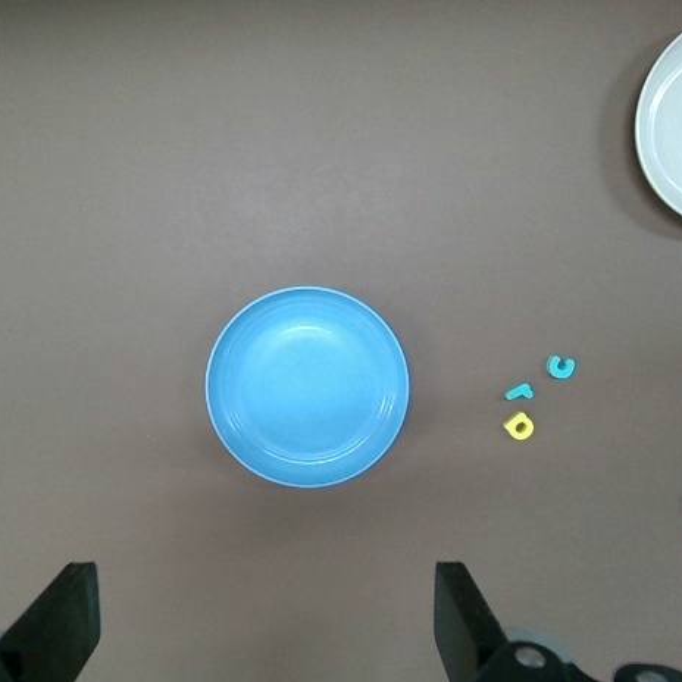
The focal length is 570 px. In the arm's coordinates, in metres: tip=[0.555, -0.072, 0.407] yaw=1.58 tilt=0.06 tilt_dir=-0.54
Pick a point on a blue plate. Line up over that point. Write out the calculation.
Blue plate: pixel (307, 368)
Where the gripper would land: (307, 365)
Error right in the picture: about 0.001 m
Error up in the picture: about -0.003 m
Picture right, in the arm's axes = (cos(yaw), sin(yaw)) = (cos(1.58), sin(1.58)) = (-0.009, 1.000)
Picture up, in the arm's axes = (-sin(yaw), cos(yaw)) = (-1.000, -0.009)
Move = error right * picture right + error up * picture up = 0.001 * (-0.009, 1.000) + (-0.003) * (-1.000, -0.009) = (0.003, 0.001) m
Target = tip + move = (0.555, -0.072) + (0.003, 0.001) = (0.558, -0.071) m
Distance to move = sqrt(0.003^2 + 0.001^2) = 0.003 m
Lined up before the move (within 0.02 m)? 0.003 < 0.02, so yes
